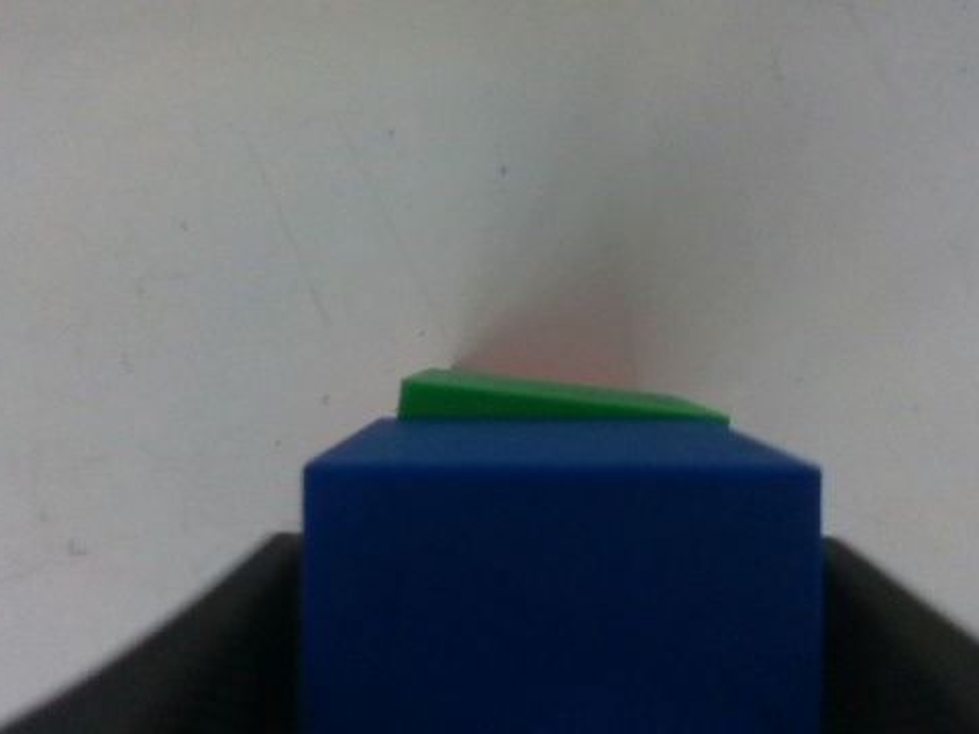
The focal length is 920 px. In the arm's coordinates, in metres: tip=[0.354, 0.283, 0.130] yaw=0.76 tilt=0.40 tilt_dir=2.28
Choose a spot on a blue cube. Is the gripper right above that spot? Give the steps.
Blue cube: pixel (559, 594)
Going straight down, the gripper lands at: (537, 620)
Gap right in the image ≈ 0.003 m
Gap up in the image ≈ 0.006 m
Image right, in the arm's axes = (cos(yaw), sin(yaw)) = (cos(0.76), sin(0.76)) = (0.725, 0.689)
Image up, in the arm's axes = (-sin(yaw), cos(yaw)) = (-0.689, 0.725)
Move = gap right * image right + gap up * image up = 0.003 * (0.725, 0.689) + 0.006 * (-0.689, 0.725) = (-0.002, 0.006) m
New position = tip + move = (0.354, 0.283) + (-0.002, 0.006) = (0.352, 0.289) m
Length of the move = sqrt((-0.002)^2 + 0.006^2) = 0.006 m
Lined up (within 0.02 m)? 0.006 < 0.02, so yes
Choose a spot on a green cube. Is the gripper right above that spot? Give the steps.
Green cube: pixel (555, 398)
Going straight down, the gripper lands at: (537, 620)
Gap right in the image ≈ 0.011 m
Gap up in the image ≈ 0.031 m
Image right, in the arm's axes = (cos(yaw), sin(yaw)) = (cos(0.76), sin(0.76)) = (0.725, 0.689)
Image up, in the arm's axes = (-sin(yaw), cos(yaw)) = (-0.689, 0.725)
Move = gap right * image right + gap up * image up = 0.011 * (0.725, 0.689) + 0.031 * (-0.689, 0.725) = (-0.013, 0.030) m
New position = tip + move = (0.354, 0.283) + (-0.013, 0.030) = (0.341, 0.313) m
Length of the move = sqrt((-0.013)^2 + 0.030^2) = 0.033 m
Lined up (within 0.02 m)? 0.033 >= 0.02, so no
